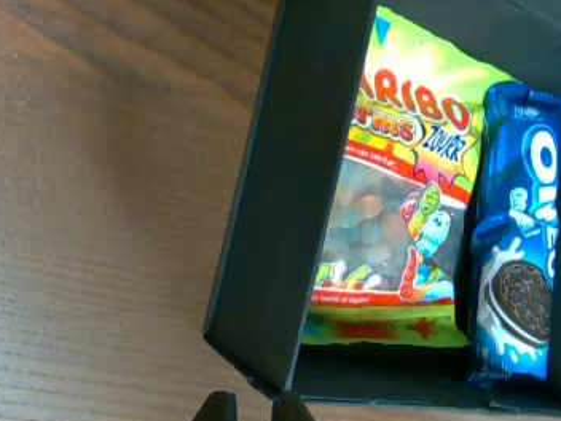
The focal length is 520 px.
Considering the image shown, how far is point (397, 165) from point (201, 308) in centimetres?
12.8

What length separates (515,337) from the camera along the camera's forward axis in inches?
11.17

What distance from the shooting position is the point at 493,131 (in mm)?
311

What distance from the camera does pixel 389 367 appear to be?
0.884 feet

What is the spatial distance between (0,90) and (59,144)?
0.031 meters

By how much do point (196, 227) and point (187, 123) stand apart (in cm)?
5.0

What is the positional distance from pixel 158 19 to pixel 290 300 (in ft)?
0.461

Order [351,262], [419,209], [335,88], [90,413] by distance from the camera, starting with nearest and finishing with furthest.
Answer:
[335,88] < [90,413] < [351,262] < [419,209]

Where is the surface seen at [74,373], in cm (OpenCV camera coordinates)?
(-9.6, 7.5, 23.0)

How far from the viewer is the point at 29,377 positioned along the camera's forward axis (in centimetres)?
22.1

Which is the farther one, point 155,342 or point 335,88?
point 155,342

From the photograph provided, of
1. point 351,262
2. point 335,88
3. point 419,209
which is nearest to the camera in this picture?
point 335,88

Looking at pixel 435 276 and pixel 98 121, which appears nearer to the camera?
pixel 98 121

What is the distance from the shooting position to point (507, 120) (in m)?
0.307

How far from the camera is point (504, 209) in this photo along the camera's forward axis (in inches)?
11.87

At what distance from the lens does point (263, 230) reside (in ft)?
0.759

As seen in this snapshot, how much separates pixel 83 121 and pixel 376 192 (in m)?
0.148

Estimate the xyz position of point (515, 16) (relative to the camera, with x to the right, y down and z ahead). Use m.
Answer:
(0.105, -0.087, 0.242)

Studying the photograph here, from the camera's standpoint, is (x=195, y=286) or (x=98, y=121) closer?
(x=98, y=121)

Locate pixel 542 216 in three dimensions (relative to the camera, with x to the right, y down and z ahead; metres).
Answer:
(0.149, 0.003, 0.303)

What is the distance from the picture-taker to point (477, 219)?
0.314m

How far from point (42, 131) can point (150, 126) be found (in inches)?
1.86

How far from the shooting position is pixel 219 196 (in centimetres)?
25.7
